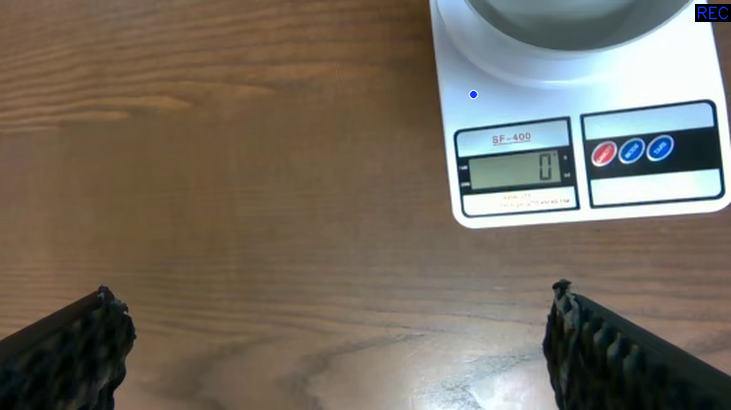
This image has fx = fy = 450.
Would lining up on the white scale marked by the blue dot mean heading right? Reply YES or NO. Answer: YES
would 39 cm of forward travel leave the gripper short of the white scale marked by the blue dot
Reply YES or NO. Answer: NO
